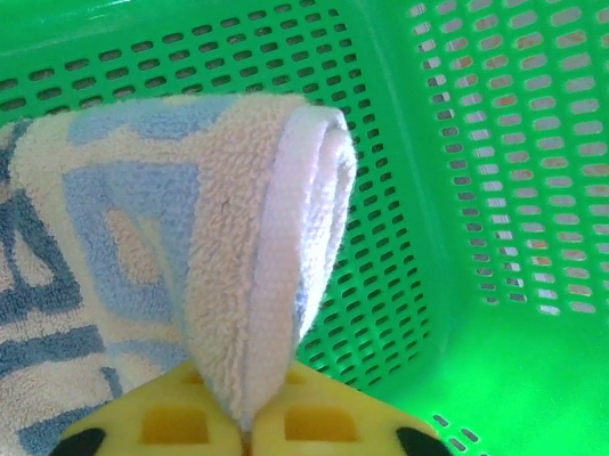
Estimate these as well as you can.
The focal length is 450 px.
Query: Which way should the gripper drift, left or right, to steer clear of the towel at column 7, row 349?
Result: right
Query: Which way should the towel at column 7, row 349 slide to get closer to the centre of the photo, left or right?
Result: right
